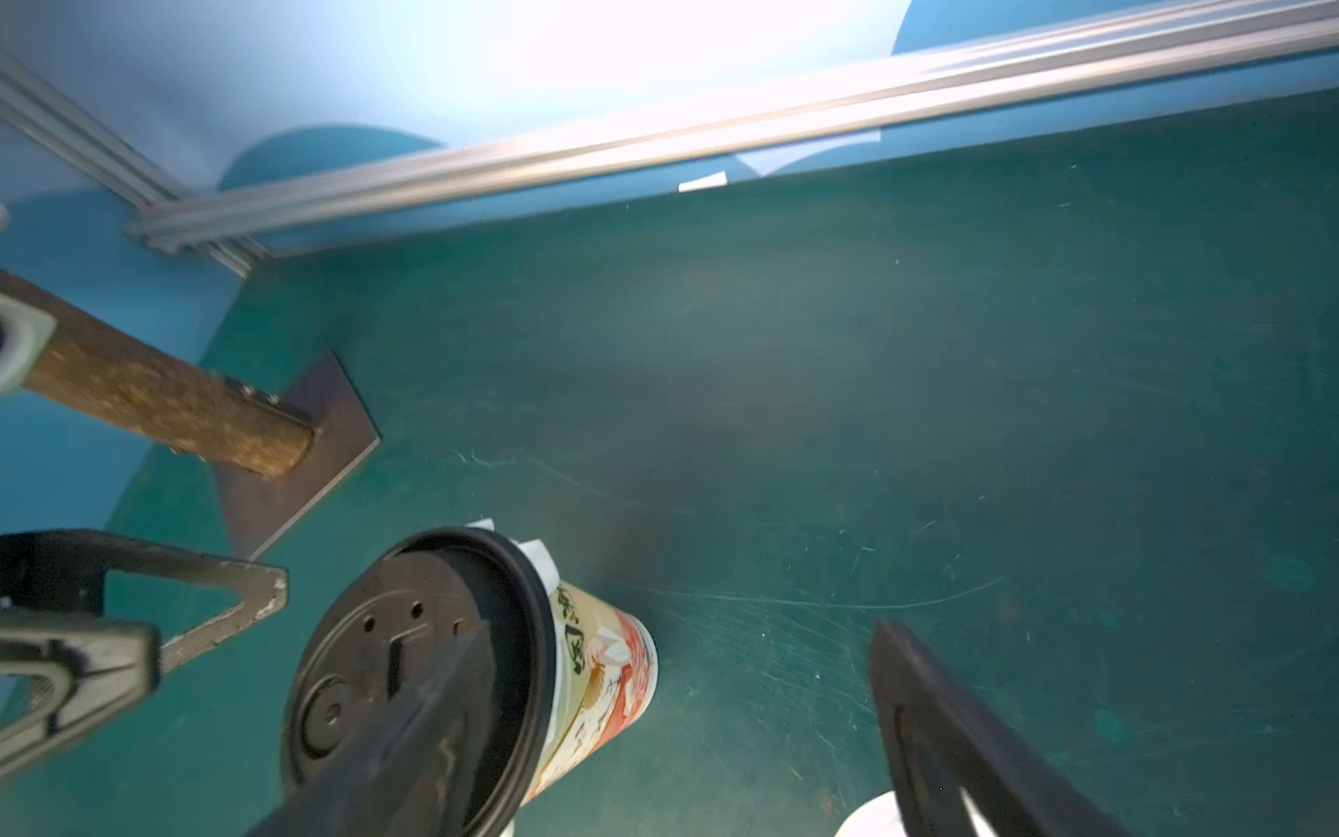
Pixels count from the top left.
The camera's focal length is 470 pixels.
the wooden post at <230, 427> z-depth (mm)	377
